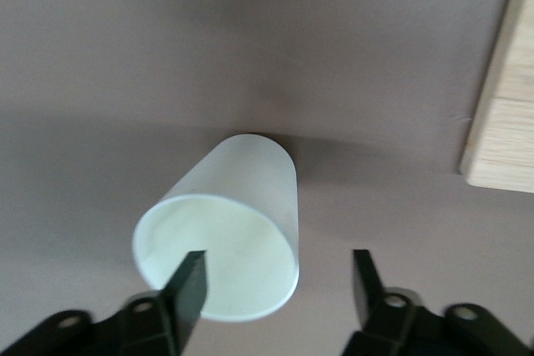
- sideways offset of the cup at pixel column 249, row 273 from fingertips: left 1.6 cm
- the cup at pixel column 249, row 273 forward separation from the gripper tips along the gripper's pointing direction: 2.1 cm
